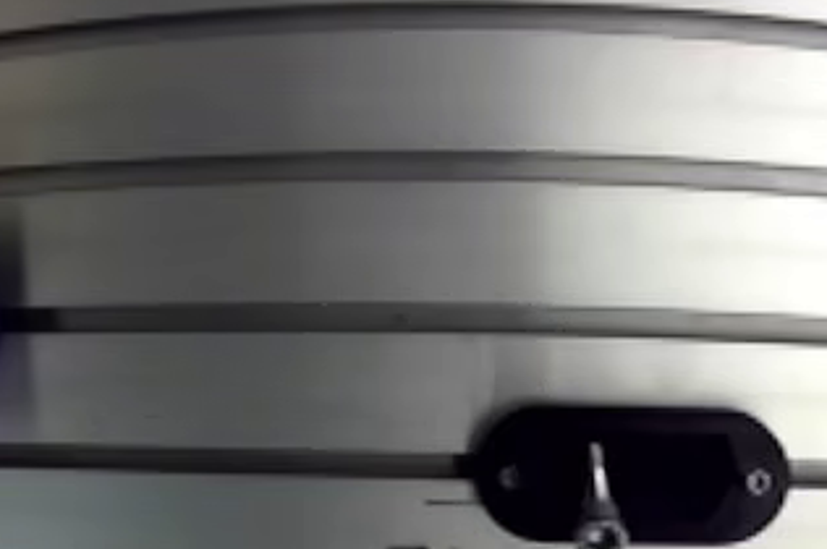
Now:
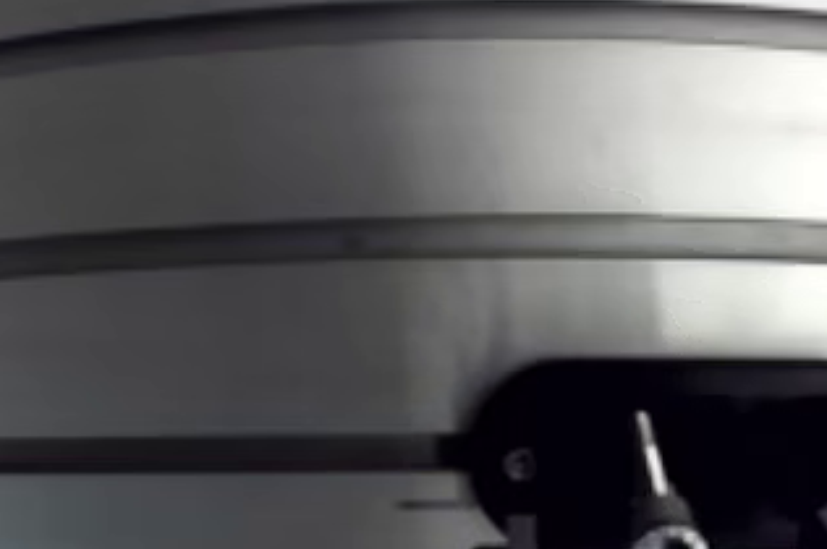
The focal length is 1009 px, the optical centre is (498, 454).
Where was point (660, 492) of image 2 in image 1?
[601, 498]
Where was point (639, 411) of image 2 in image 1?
[593, 443]
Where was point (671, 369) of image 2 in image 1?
[618, 414]
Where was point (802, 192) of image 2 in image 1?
[716, 290]
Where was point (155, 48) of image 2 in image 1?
[258, 172]
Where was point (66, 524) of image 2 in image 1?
[183, 509]
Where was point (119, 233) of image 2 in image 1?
[230, 304]
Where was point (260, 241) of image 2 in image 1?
[332, 314]
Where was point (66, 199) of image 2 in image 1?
[192, 278]
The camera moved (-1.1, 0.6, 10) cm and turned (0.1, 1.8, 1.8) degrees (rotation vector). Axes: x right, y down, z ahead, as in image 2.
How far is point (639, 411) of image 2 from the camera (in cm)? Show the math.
Match in image 1: (593, 443)
Lens distortion: small
Corrected for the turn = (593, 443) rotated by (-0.1, -1.8, -1.8) degrees = (561, 442)
Parallax in x = 561 − 639 = -78 px
Pixels from centre = 561 − 498 = 63 px
Depth = (focal length × move right − pixels from centre × move ahead) ÷ parallax = (1009 × (-1.1) − 63 × 10) ÷ (-78) = (-1109.9 − 630) ÷ (-78) = -1739.9 ÷ (-78) = 22.3 cm
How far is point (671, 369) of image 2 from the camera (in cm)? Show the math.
Match in image 1: (618, 414)
Lens distortion: small
Corrected for the turn = (618, 414) rotated by (-0.1, -1.8, -1.8) degrees = (585, 413)
Parallax in x = 585 − 671 = -86 px
Pixels from centre = 585 − 498 = 87 px
Depth = (focal length × move right − pixels from centre × move ahead) ÷ parallax = (1009 × (-1.1) − 87 × 10) ÷ (-86) = (-1109.9 − 870) ÷ (-86) = -1979.9 ÷ (-86) = 23.0 cm
